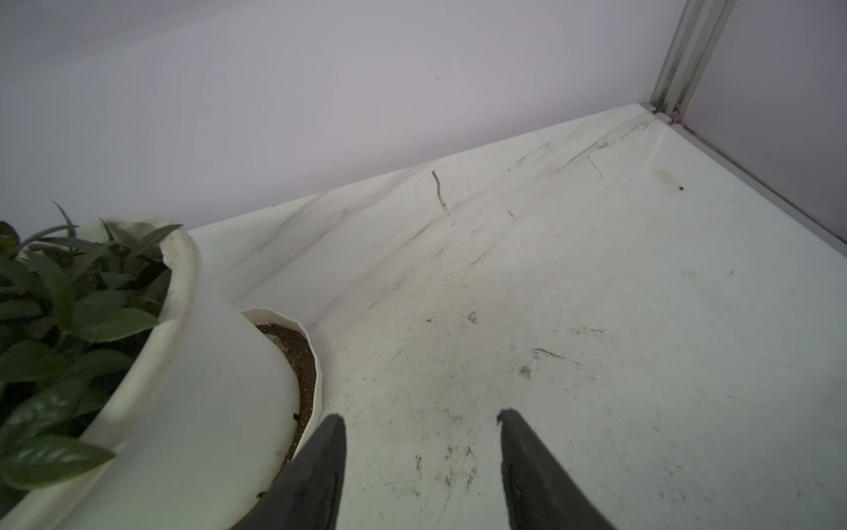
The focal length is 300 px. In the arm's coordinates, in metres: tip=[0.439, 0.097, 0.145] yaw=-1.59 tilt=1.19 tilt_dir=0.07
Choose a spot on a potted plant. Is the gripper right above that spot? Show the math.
Potted plant: pixel (137, 366)
Where the gripper would land: (458, 478)
Offset right in the image ≈ -0.098 m
Offset up in the image ≈ 0.019 m
Image right, in the arm's axes = (cos(yaw), sin(yaw)) = (cos(-1.59), sin(-1.59)) = (-0.019, -1.000)
Image up, in the arm's axes = (-sin(yaw), cos(yaw)) = (1.000, -0.019)
Move = offset right × image right + offset up × image up = -0.098 × (-0.019, -1.000) + 0.019 × (1.000, -0.019) = (0.021, 0.098) m
Target = tip + move = (0.439, 0.097) + (0.021, 0.098) = (0.460, 0.195) m
Distance to move = √(0.021² + 0.098²) = 0.100 m
Lined up (within 0.02 m)? 0.100 ≥ 0.02, so no
